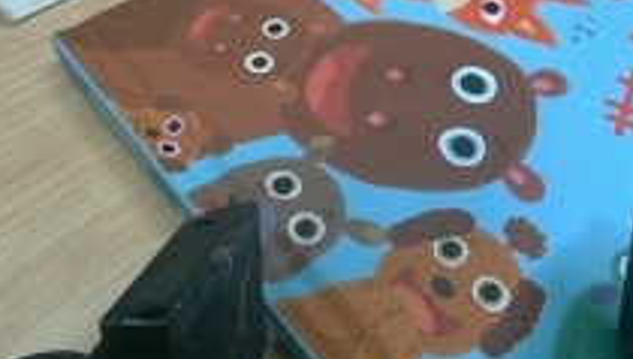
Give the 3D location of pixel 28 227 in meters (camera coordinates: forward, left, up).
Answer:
(0.122, 0.051, -0.009)

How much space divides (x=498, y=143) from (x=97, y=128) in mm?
77

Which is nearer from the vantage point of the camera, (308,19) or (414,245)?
(414,245)

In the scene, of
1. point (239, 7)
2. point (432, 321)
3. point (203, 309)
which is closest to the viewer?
point (203, 309)

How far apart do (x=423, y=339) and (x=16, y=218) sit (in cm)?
7.6

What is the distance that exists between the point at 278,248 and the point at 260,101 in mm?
29

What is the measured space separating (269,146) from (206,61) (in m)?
0.030

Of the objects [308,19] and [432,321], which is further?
[308,19]

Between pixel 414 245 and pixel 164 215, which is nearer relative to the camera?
pixel 414 245

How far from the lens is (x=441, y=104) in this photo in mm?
120

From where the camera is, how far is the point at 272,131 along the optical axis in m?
0.117

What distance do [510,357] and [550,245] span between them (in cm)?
1.9

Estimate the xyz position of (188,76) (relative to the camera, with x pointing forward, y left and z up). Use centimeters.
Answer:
(13.6, 2.5, 2.0)

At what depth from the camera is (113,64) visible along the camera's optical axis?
0.138m

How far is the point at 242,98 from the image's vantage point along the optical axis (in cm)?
12.4

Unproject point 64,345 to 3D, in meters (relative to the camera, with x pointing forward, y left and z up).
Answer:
(0.110, 0.041, -0.027)

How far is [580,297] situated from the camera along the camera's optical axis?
9.5 cm

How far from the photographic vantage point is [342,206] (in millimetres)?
106

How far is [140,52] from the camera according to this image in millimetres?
139

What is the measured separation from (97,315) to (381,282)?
48 mm

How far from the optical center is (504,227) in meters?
0.102

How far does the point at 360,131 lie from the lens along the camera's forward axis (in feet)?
0.379

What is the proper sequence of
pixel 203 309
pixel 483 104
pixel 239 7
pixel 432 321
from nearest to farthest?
pixel 203 309 → pixel 432 321 → pixel 483 104 → pixel 239 7
